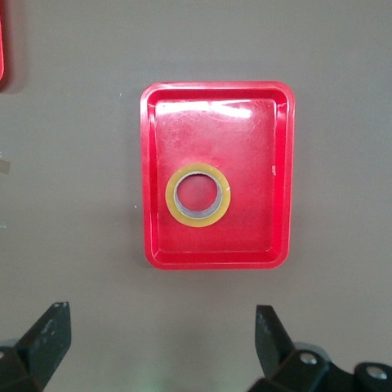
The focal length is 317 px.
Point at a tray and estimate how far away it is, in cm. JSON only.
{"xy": [217, 131], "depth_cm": 57.2}
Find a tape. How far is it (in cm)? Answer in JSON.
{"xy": [201, 219], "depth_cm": 54.8}
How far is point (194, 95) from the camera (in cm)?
55.5
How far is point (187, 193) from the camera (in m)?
0.590
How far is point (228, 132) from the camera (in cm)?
57.2
